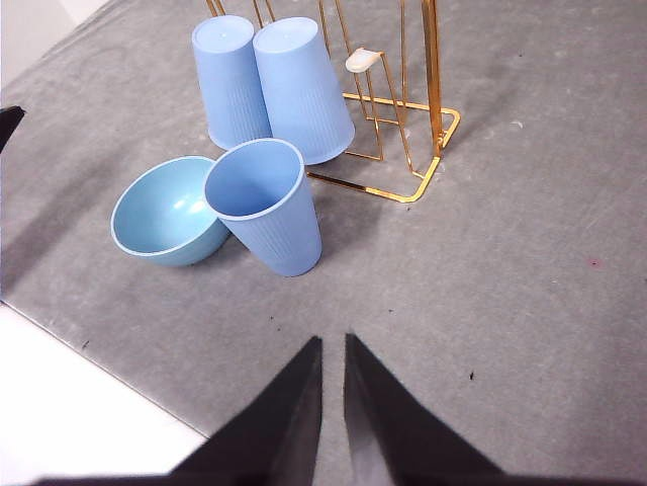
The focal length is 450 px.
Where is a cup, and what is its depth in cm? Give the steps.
Position in the image: (257, 186)
Edges: (245, 143), (278, 274)
Size in pixels = sqrt((278 - 245)^2 + (274 - 143)^2) = 135 px
Physical size ≈ 11.8 cm
Depth = focal length * physical size / size in pixels = 450 * 11.8 / 135 = 39.3 cm
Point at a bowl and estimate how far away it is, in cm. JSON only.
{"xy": [165, 225], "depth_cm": 47.4}
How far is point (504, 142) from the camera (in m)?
0.444
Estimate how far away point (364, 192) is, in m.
0.454
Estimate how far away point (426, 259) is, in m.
0.393
